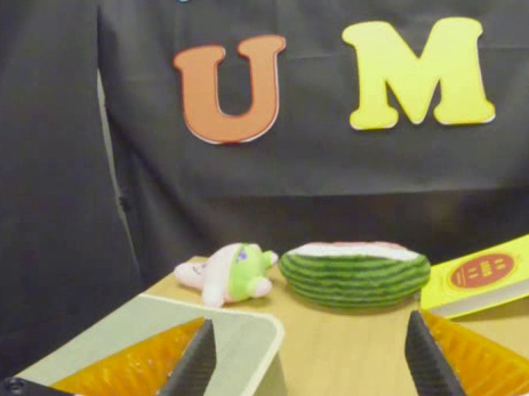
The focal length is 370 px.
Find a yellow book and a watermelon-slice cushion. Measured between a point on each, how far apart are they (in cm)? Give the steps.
Yellow book: at (490, 273), depth ≈ 59.0 cm
Watermelon-slice cushion: at (354, 273), depth ≈ 62.3 cm
Difference across the image ≈ 25.3 cm
Depth difference = 62.3 − 59.0 = 3.3 cm
Distance = √(difference across the image² + depth difference²) = √(25.3² + 3.3²) = 25.5 cm
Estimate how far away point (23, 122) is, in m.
0.725
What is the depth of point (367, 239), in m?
0.867
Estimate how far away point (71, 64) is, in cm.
83.3
